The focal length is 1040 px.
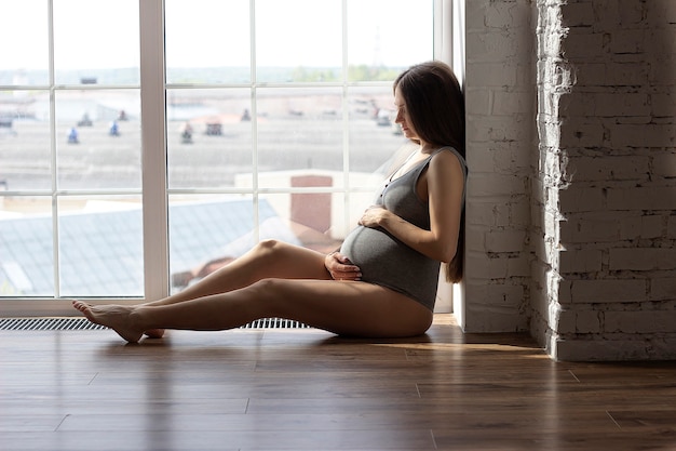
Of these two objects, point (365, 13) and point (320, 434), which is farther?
point (365, 13)

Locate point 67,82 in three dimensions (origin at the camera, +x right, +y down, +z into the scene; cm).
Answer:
(-110, -58, 424)

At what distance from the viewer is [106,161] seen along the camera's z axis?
4.29m

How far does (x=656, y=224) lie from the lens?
3420 mm

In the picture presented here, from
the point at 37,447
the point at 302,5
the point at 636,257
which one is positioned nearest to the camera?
the point at 37,447

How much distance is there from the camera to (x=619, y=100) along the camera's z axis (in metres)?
3.38

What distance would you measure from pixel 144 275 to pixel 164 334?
1.50 ft

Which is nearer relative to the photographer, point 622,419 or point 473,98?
point 622,419

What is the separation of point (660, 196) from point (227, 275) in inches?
61.5

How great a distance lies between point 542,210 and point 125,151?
172cm

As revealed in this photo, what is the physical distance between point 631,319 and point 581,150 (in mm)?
582

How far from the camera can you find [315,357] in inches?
138

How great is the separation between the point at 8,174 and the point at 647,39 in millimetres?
2568

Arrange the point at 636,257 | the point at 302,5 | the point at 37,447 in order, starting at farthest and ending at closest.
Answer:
the point at 302,5 → the point at 636,257 → the point at 37,447

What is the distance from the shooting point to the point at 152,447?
8.46ft

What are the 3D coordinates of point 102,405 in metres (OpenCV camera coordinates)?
(-0.66, 0.50, 2.94)

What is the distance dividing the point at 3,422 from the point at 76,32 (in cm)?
191

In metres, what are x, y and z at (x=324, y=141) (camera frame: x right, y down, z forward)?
(-0.05, -0.34, 4.25)

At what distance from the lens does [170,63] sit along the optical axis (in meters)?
4.21

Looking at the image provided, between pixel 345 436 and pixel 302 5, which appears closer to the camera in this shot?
pixel 345 436

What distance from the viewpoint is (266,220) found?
4.29 m

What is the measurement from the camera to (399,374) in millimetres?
3256

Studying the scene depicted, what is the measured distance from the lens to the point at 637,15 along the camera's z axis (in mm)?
3367
